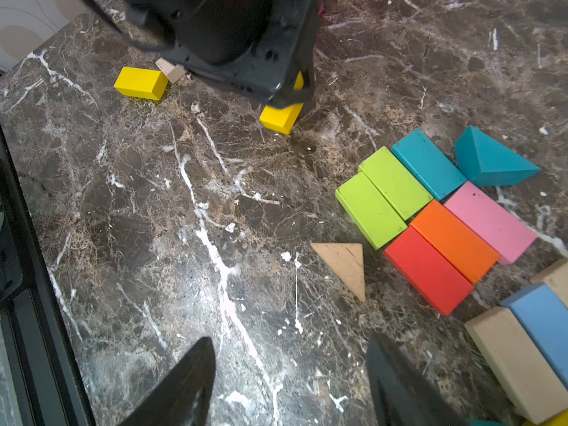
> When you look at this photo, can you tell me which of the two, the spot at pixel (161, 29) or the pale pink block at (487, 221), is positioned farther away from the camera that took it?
pale pink block at (487, 221)
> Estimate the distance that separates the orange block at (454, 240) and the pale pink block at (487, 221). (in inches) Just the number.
1.1
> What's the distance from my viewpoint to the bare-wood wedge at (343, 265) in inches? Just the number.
7.2
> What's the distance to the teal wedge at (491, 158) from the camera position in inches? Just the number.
7.0
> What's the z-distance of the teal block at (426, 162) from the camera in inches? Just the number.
8.0
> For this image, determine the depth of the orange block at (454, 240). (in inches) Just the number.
7.2
